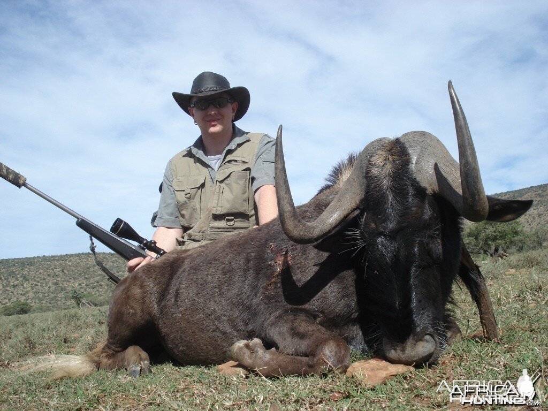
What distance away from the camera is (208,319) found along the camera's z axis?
4148mm

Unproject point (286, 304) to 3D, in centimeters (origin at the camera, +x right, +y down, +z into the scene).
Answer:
(10, 80, 363)

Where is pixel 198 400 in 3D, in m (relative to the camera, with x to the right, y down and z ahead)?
(-0.46, 1.19, 2.75)

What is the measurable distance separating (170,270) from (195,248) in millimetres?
365

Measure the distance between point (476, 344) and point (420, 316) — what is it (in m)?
0.55

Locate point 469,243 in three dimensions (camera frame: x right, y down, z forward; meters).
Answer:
(7.01, 1.37, 16.12)

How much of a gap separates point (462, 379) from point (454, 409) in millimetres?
391

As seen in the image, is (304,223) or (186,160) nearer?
(304,223)

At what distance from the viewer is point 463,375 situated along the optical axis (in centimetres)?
254

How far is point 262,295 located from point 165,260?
146cm

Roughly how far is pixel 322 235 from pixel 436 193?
846mm

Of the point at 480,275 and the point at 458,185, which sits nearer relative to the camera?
the point at 458,185

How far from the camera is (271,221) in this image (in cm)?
441

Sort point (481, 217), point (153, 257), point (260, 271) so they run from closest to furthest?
point (481, 217) < point (260, 271) < point (153, 257)

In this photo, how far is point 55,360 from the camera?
172 inches

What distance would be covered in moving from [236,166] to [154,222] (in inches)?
53.7

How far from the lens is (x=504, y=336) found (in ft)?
10.7

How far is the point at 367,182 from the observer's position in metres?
3.33

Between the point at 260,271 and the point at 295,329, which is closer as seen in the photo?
the point at 295,329

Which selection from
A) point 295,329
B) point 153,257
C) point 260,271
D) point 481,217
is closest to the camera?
point 481,217

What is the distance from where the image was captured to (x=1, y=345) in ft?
21.2

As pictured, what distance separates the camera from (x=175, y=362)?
15.2ft

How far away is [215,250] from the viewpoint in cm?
449
